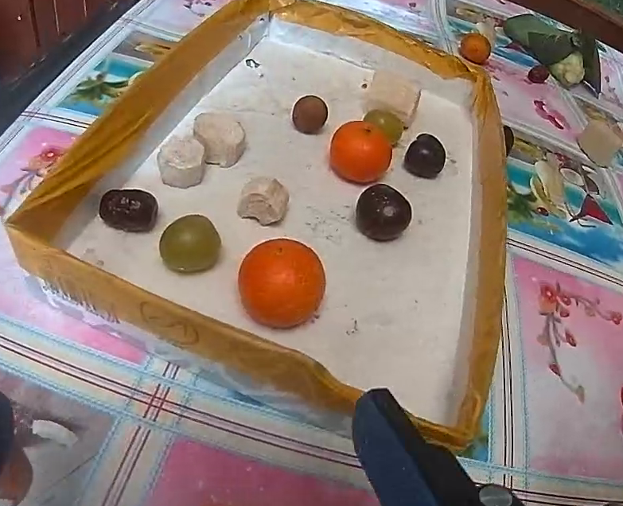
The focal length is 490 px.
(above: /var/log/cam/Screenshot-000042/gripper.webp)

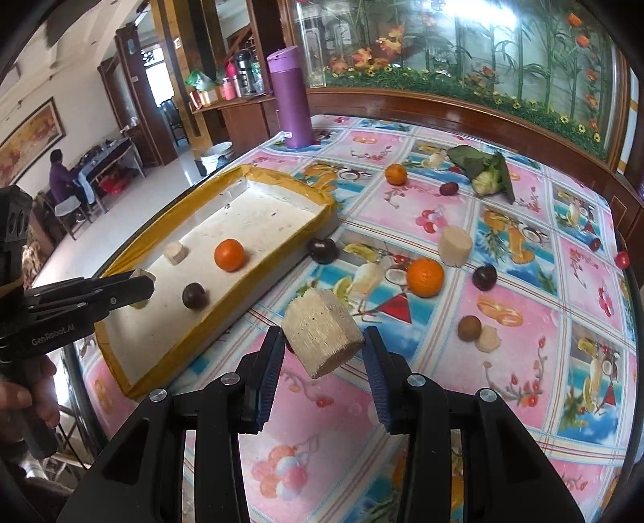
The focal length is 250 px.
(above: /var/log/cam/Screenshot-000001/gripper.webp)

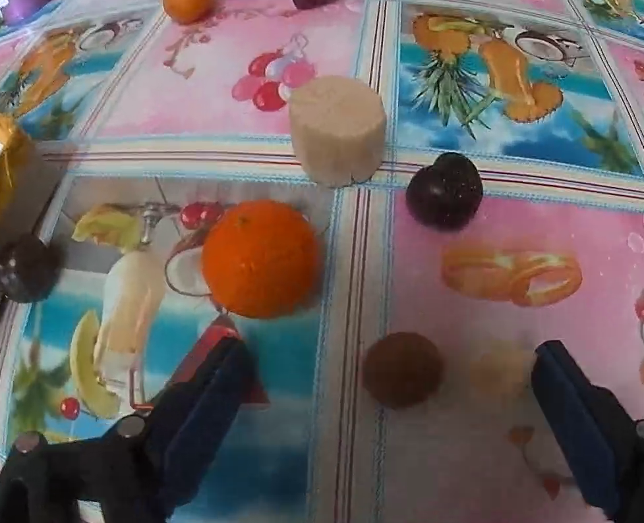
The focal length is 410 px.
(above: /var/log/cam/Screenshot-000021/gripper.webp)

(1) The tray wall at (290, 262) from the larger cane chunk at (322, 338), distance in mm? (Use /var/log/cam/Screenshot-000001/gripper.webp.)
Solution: roughly 146 millimetres
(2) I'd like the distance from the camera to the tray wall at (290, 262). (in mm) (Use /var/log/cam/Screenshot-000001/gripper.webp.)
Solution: I'd estimate 241 millimetres.
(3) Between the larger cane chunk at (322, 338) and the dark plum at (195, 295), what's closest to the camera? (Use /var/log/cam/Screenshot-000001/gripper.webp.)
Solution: The larger cane chunk is the nearer one.
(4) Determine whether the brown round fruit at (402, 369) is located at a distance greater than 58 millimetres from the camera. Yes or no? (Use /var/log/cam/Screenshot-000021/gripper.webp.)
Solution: yes
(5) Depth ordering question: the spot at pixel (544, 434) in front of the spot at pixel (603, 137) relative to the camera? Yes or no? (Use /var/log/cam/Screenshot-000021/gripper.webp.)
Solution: yes
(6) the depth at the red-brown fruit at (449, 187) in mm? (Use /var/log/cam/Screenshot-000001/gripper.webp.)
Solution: Estimated at 297 millimetres.
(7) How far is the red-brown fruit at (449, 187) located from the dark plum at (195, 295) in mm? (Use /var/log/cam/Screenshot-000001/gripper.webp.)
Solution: approx 341 millimetres
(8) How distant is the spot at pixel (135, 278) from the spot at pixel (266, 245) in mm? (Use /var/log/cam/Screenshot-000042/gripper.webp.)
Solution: About 58 millimetres, straight-line.
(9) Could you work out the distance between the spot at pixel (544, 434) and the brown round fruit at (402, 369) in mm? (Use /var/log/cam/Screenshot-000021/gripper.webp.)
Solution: roughly 51 millimetres
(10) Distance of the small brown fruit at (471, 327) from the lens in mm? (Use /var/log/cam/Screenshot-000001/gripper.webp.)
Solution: Roughly 165 millimetres from the viewpoint.
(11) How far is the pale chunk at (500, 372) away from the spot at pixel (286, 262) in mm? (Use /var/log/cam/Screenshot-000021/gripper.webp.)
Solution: Roughly 74 millimetres.
